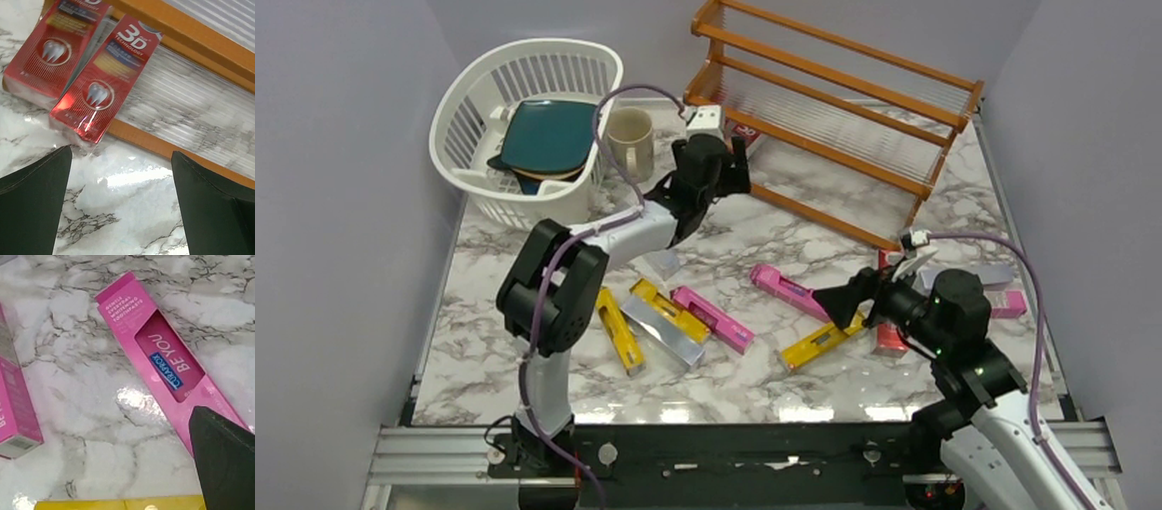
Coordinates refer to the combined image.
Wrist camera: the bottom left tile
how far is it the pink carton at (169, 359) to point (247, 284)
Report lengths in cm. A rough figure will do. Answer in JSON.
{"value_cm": 9}

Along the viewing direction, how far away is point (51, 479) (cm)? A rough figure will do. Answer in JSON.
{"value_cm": 33}

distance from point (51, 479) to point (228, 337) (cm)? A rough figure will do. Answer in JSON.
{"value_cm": 17}

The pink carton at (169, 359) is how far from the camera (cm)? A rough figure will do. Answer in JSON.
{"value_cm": 29}

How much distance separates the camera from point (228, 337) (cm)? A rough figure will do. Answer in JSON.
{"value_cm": 31}

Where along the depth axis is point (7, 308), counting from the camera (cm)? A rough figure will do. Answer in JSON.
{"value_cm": 40}

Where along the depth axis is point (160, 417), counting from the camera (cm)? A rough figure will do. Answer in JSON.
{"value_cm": 31}

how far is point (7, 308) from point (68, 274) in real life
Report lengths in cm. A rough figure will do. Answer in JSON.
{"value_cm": 7}

